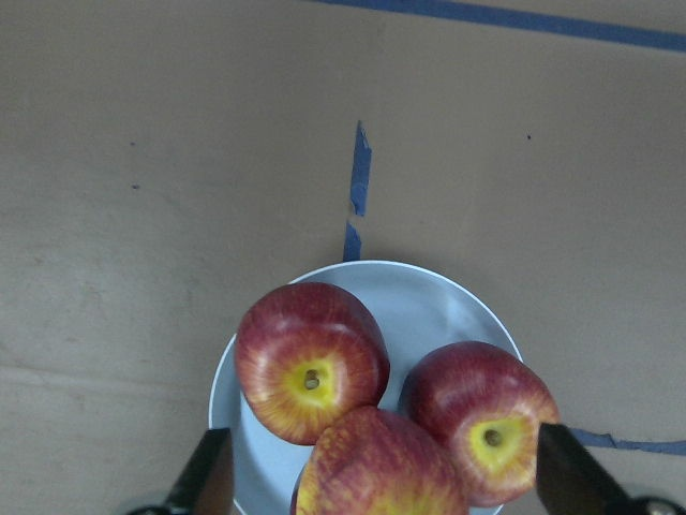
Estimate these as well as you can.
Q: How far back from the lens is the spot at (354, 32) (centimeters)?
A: 27 centimeters
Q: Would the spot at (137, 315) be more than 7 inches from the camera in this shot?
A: yes
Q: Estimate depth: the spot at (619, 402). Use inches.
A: 12 inches
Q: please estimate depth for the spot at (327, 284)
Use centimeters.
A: 24 centimeters
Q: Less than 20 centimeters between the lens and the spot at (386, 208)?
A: no
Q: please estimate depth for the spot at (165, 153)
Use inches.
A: 11 inches
